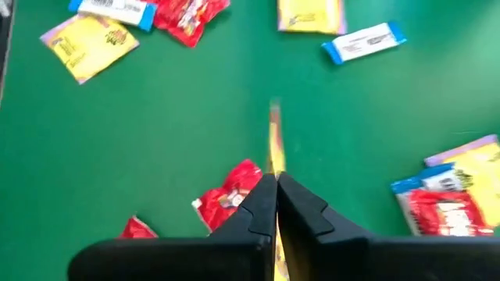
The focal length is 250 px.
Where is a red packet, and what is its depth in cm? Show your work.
Pixel: (216, 205)
Opposite edges: (200, 218), (260, 169)
Size in the image = sqrt((260 - 200)^2 + (218 - 169)^2) = 77 px
Physical size ≈ 7.3 cm
Depth = focal length * physical size / size in the image = 250 * 7.3 / 77 = 23.7 cm
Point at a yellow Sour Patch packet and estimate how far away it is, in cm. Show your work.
Pixel: (89, 41)
Opposite edges: (61, 60), (117, 21)
Size in the image = sqrt((117 - 61)^2 + (60 - 21)^2) = 68 px
Physical size ≈ 7.6 cm
Depth = focal length * physical size / size in the image = 250 * 7.6 / 68 = 27.9 cm
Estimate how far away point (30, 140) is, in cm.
25.6
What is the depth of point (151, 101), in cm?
27.3
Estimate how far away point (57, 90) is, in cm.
27.4
